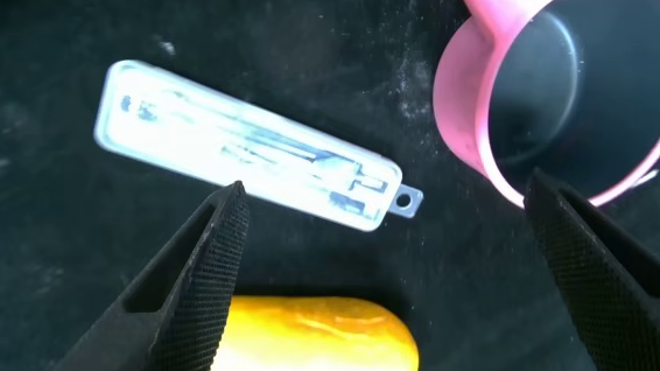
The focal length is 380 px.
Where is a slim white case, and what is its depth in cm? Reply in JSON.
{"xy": [245, 146], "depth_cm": 15.8}
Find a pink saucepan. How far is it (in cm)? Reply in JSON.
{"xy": [571, 89], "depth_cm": 19.0}
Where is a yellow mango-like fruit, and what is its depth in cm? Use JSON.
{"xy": [311, 351], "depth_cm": 17.2}
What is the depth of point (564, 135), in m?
0.193
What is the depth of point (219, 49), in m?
0.151
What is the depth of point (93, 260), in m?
0.173
